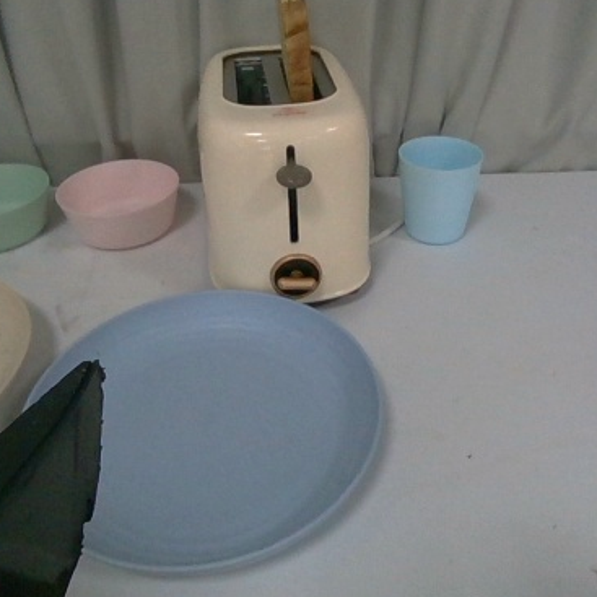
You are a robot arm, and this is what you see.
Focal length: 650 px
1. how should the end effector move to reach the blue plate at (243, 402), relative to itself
Left by 40 mm, down by 258 mm, forward by 243 mm.
